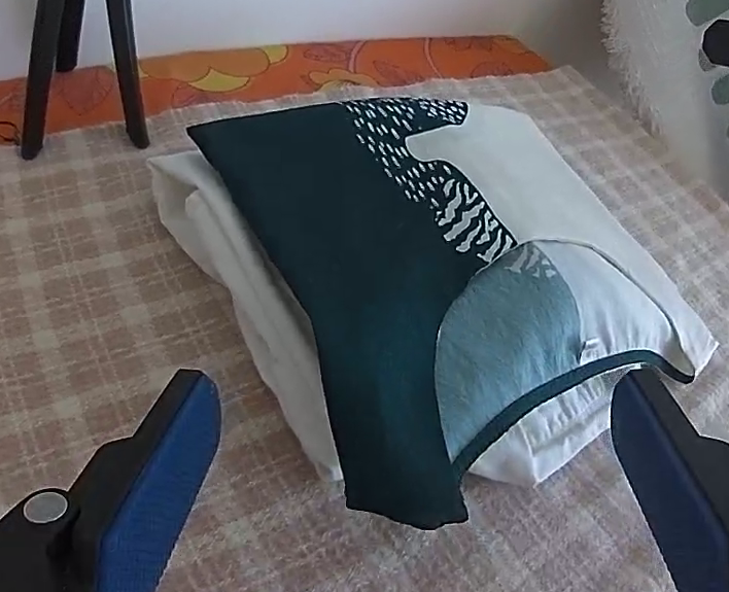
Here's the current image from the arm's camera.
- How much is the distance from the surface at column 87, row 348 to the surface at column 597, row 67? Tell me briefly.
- 62.3 centimetres or so.
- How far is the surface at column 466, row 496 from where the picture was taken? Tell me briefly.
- Maybe 25.8 centimetres.
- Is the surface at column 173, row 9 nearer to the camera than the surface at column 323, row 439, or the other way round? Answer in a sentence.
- The surface at column 323, row 439 is the nearer one.
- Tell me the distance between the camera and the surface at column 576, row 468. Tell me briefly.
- 27.9 centimetres or so.
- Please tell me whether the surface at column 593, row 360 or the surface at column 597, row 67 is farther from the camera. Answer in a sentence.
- That would be the surface at column 597, row 67.
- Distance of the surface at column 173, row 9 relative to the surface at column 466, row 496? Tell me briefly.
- Close to 35.0 centimetres.
